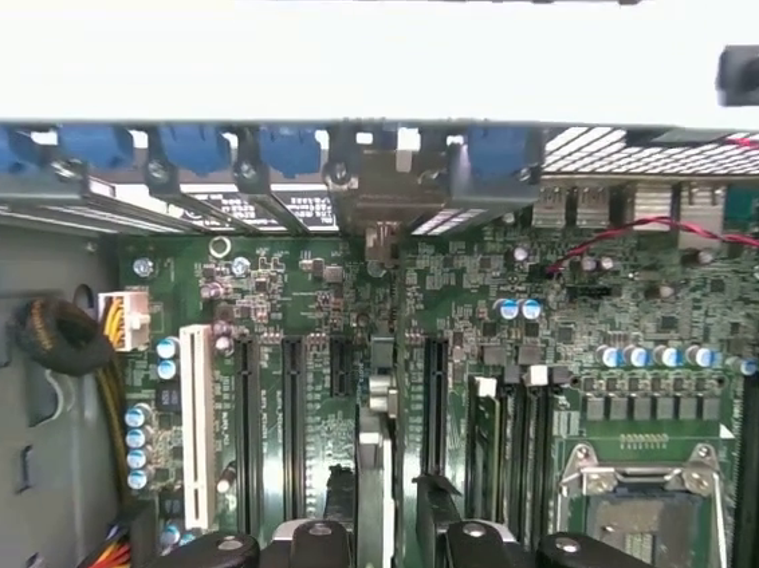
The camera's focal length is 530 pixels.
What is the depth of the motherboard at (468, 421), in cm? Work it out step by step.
Physical size: about 27.1 cm
Edges: (129, 445), (742, 403)
Size in the image = sqrt((742 - 129)^2 + (445 - 403)^2) = 614 px
Distance = focal length * physical size / size in the image = 530 * 27.1 / 614 = 23.4 cm
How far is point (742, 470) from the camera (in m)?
0.237
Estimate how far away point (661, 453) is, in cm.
23.6
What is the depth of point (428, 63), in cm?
7.5
